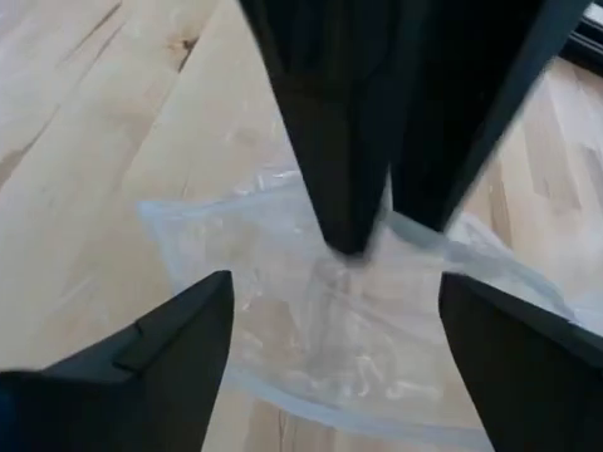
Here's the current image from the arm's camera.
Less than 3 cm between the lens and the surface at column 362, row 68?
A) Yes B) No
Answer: B)
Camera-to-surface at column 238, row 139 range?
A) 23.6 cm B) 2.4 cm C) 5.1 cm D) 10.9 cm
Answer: A)
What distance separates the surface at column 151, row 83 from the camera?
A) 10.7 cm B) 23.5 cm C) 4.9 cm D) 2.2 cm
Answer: B)
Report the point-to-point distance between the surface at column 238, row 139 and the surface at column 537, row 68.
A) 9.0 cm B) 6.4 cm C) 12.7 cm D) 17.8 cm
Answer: D)
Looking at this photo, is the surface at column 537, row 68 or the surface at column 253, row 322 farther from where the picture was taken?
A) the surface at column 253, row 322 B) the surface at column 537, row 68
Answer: A)
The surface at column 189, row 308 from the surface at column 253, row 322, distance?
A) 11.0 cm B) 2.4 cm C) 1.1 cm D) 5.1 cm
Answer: A)
